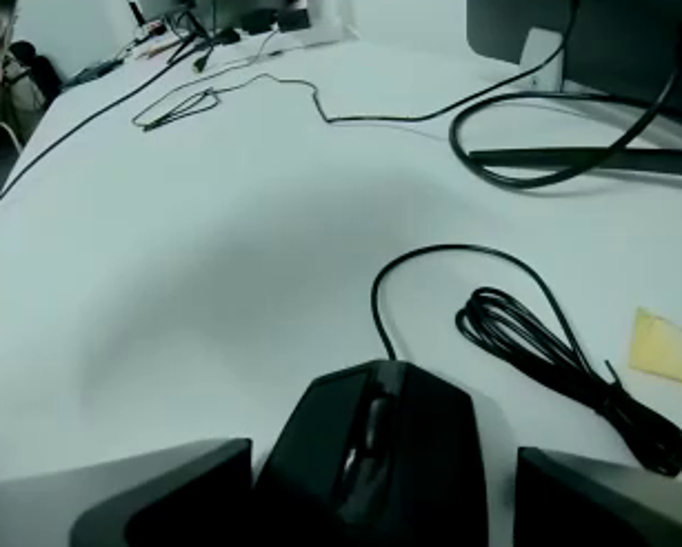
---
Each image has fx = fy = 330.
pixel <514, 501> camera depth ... 3.6 inches
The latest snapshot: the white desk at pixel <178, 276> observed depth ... 7.1 inches
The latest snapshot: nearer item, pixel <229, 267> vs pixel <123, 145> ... pixel <229, 267>
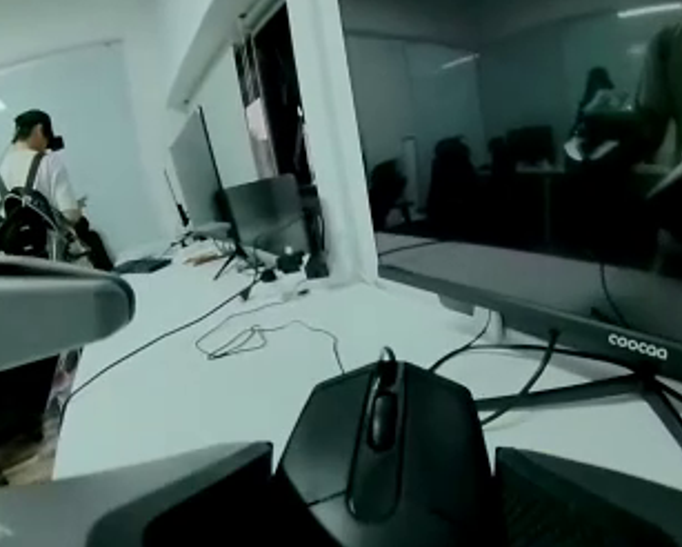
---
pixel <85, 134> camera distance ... 85.2 inches
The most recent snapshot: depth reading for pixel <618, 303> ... 7.3 inches
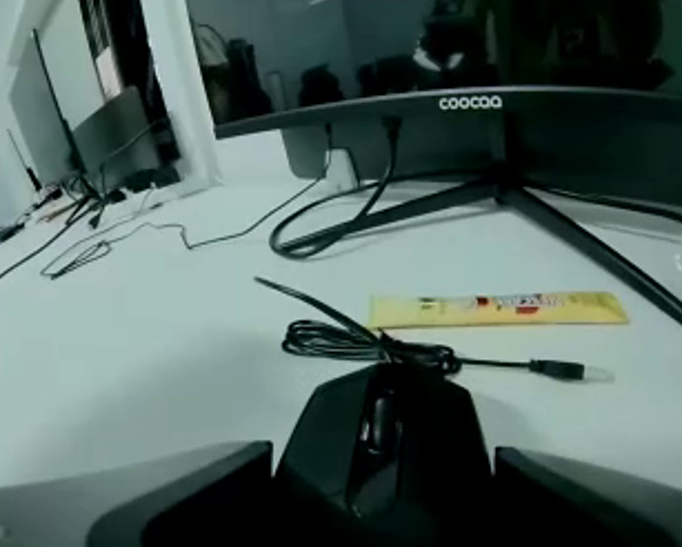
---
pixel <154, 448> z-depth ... 6.0 inches
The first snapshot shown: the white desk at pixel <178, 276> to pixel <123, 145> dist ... 11.4 inches
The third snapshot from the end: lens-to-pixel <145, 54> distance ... 37.7 inches
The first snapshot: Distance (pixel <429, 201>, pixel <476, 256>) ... 1.9 inches
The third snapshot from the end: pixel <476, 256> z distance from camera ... 5.9 inches
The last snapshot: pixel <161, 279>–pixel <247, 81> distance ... 8.6 inches
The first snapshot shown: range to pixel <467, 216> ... 6.7 inches
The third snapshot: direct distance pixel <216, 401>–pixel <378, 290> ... 4.9 inches
